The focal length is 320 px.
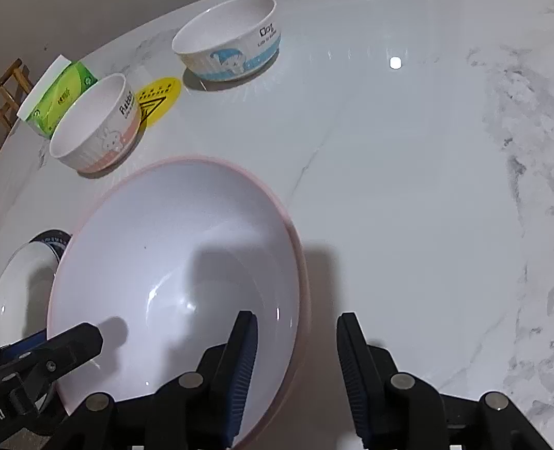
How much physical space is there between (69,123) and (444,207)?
0.392 metres

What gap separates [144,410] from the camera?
0.065 metres

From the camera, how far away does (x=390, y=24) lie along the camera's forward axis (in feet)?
0.960

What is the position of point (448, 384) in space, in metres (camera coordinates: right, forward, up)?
(0.095, 0.142, -0.088)

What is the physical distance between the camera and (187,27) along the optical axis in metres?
0.296

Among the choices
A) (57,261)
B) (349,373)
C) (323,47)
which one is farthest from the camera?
(323,47)

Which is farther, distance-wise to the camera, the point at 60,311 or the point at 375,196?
the point at 375,196

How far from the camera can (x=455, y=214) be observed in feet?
0.599

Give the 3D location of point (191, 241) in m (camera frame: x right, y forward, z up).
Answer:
(-0.050, 0.182, -0.009)

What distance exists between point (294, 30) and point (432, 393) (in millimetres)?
388

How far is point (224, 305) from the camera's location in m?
0.180

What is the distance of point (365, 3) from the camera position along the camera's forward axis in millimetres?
327

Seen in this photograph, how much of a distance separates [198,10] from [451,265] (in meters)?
0.568

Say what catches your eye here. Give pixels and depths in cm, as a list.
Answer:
- table (404, 168): 20.9 cm

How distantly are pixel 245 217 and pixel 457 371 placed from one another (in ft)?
0.480

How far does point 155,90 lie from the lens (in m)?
0.362

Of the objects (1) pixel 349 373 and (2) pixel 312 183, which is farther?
(2) pixel 312 183

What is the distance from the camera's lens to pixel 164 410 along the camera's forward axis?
2.45 inches
